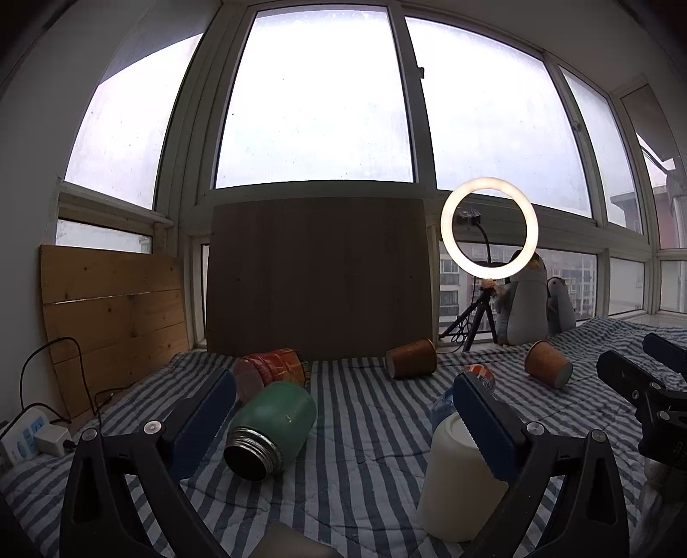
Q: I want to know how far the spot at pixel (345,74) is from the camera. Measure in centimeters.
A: approximately 66.1 centimeters
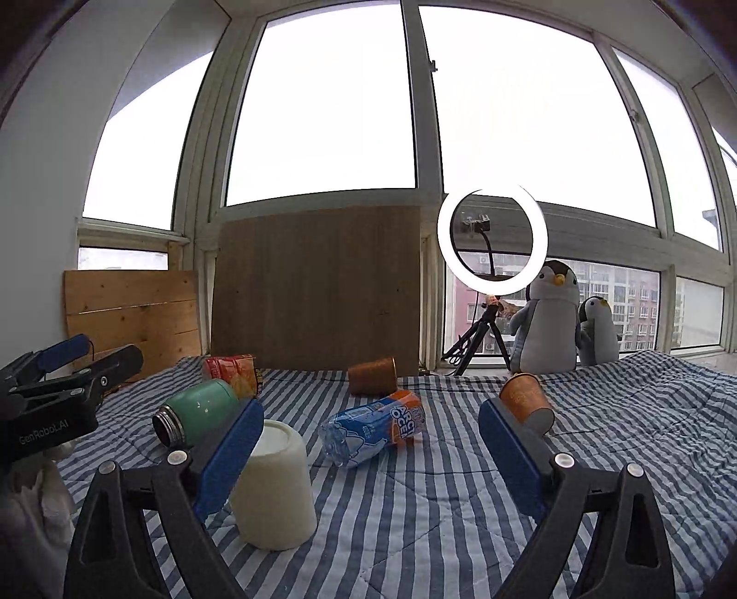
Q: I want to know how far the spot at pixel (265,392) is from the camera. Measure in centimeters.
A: approximately 52.1 centimeters
